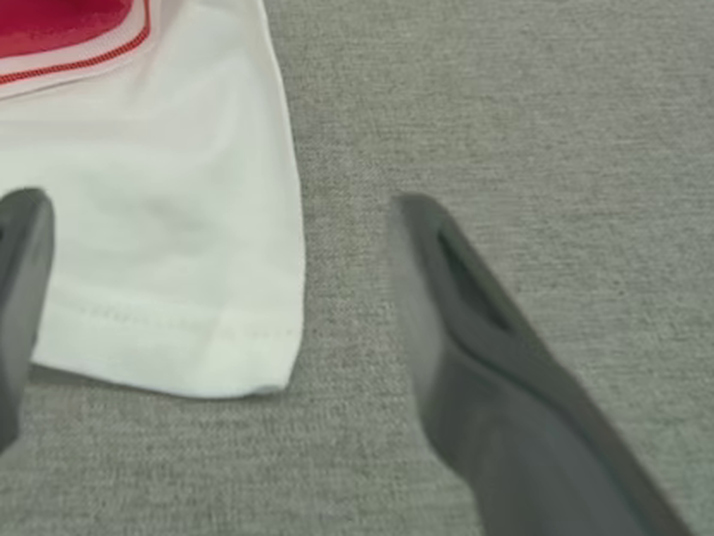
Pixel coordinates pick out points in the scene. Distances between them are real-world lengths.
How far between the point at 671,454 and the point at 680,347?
0.079 ft

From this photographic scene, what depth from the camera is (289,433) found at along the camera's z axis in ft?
0.534

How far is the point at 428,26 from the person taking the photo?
9.67 inches

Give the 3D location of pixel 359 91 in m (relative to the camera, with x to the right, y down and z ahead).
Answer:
(0.001, -0.046, 0.224)

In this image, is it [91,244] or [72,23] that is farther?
[72,23]

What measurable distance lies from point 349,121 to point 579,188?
56 millimetres

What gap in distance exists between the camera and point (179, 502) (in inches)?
6.00

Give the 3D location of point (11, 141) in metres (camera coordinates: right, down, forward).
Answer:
(-0.072, -0.026, 0.168)

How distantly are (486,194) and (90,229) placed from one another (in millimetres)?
93

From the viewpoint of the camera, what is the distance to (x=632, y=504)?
0.074 metres

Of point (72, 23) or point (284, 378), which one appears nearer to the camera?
point (284, 378)

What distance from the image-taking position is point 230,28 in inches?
7.50

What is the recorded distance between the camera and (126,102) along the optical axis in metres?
0.198

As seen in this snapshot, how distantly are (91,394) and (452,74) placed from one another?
0.425 ft

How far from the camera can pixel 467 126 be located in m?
0.221

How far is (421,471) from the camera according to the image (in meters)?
0.163

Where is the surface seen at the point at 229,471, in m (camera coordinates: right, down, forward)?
(-0.023, 0.036, 0.157)

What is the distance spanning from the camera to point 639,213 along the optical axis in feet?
0.685

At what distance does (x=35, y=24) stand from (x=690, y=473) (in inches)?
7.07

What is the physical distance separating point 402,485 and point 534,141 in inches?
3.85
